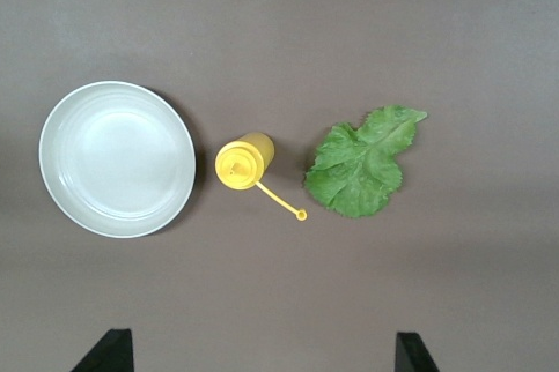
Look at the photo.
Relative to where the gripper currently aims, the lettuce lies 3.8 inches right and 1.3 inches up.
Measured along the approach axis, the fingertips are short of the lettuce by 16.1 inches.
